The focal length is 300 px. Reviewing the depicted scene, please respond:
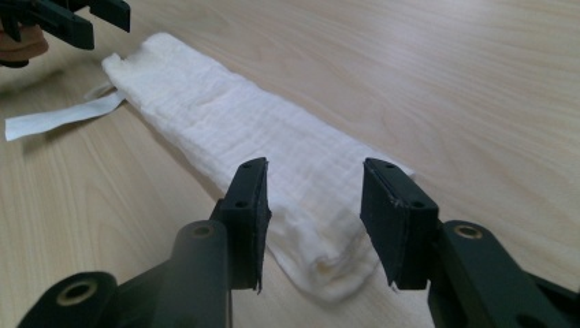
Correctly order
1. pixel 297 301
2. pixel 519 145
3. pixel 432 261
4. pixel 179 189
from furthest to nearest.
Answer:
pixel 179 189 > pixel 519 145 > pixel 297 301 > pixel 432 261

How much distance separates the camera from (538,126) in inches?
6.41

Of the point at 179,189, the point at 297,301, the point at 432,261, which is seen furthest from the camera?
the point at 179,189

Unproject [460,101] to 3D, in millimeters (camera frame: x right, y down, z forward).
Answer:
(106, -39, 184)

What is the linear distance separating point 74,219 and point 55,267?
0.102 feet

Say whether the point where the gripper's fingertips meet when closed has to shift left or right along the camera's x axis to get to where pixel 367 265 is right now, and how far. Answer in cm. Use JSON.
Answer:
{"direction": "right", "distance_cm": 2.7}

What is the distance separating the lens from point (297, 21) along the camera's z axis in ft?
0.938

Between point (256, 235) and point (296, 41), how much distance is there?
0.755 ft

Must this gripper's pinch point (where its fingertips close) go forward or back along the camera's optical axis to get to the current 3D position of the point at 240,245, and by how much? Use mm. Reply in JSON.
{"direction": "back", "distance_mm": 41}

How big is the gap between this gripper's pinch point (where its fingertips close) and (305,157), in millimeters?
58

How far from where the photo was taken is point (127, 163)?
213mm

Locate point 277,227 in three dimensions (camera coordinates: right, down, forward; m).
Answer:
(-0.006, 0.032, 0.148)

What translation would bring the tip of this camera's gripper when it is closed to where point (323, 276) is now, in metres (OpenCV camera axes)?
(0.006, 0.044, 0.021)

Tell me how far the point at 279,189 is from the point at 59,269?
0.446 feet

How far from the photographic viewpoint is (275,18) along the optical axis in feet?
0.979

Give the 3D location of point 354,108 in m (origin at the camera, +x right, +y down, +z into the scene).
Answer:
(0.044, -0.037, 0.199)

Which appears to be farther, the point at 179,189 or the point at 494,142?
the point at 179,189

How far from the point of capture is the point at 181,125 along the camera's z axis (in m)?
0.209

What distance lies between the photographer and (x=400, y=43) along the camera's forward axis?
0.233 meters

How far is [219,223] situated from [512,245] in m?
0.130

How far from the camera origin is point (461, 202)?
0.477 feet

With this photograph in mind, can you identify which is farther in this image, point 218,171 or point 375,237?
point 218,171

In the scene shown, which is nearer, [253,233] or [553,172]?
[253,233]

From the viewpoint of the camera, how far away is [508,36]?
21.1 centimetres

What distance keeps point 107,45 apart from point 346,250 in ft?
1.201

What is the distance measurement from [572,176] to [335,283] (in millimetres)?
125

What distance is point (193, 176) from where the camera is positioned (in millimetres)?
192
